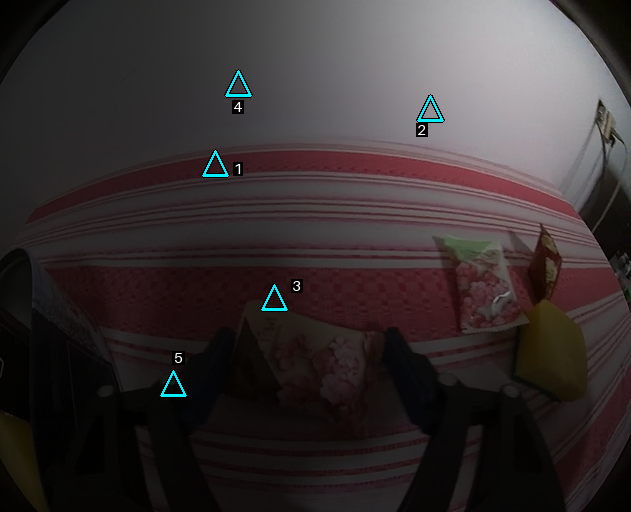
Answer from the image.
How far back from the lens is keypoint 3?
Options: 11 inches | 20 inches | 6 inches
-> 6 inches
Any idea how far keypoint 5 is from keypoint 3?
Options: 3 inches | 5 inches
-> 3 inches
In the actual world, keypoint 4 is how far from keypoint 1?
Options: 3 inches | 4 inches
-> 4 inches
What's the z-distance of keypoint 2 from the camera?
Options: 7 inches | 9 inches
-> 9 inches
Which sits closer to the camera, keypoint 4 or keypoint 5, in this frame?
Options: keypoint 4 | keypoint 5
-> keypoint 5
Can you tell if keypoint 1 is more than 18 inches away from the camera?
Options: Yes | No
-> No
